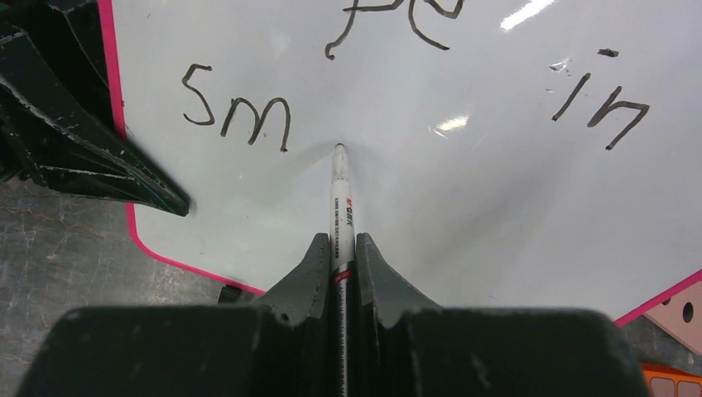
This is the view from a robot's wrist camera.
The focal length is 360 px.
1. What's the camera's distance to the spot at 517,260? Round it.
The camera is 22cm from the spot at 517,260.
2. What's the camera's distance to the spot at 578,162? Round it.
The camera is 18cm from the spot at 578,162.
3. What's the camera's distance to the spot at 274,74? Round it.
The camera is 17cm from the spot at 274,74.
